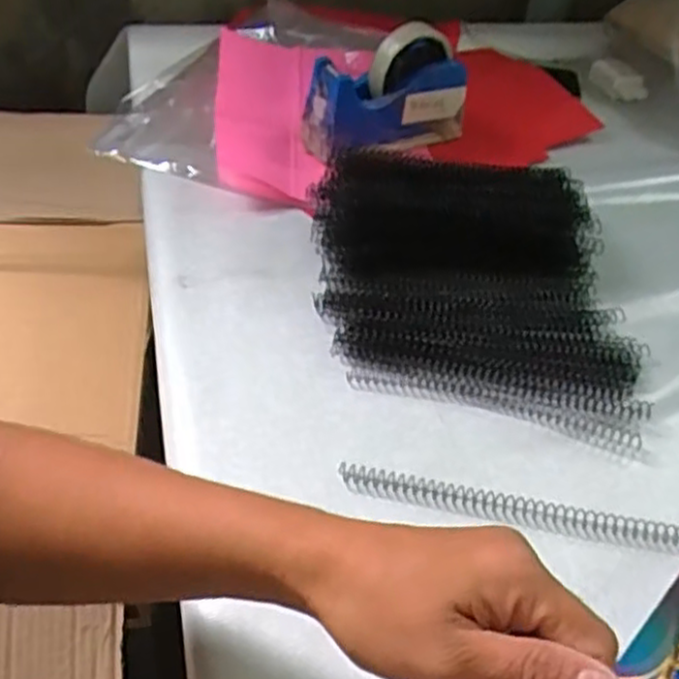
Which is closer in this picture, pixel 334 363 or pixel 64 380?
pixel 334 363

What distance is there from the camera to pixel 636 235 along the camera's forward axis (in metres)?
0.671

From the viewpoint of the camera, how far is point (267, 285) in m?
0.587

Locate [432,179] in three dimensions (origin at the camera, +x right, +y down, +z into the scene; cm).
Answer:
(7.3, -12.6, 57.1)

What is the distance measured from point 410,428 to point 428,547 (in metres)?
0.219

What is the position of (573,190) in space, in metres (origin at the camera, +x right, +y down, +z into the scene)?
(0.203, -0.129, 0.629)

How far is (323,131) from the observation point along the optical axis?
71.1 cm

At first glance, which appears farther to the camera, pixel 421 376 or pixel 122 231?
pixel 122 231

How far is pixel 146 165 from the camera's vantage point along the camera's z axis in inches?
27.89

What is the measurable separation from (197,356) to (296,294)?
0.095 metres

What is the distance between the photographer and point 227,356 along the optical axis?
0.528 m

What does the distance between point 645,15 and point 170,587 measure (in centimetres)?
88.1

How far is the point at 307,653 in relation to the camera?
1.248 feet

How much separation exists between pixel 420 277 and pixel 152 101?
384 millimetres

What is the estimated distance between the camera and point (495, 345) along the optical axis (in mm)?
545

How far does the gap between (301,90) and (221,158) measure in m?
0.127

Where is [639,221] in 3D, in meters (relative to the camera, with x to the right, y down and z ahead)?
(0.284, -0.112, 0.684)

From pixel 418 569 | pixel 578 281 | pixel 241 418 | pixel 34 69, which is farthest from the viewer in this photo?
pixel 34 69

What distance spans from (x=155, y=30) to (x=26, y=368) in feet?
1.598

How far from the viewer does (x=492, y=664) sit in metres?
0.242

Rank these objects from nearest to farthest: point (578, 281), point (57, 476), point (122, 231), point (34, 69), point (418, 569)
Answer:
point (418, 569), point (57, 476), point (578, 281), point (122, 231), point (34, 69)

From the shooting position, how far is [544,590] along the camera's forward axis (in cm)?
25.6

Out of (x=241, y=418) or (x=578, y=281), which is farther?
(x=578, y=281)
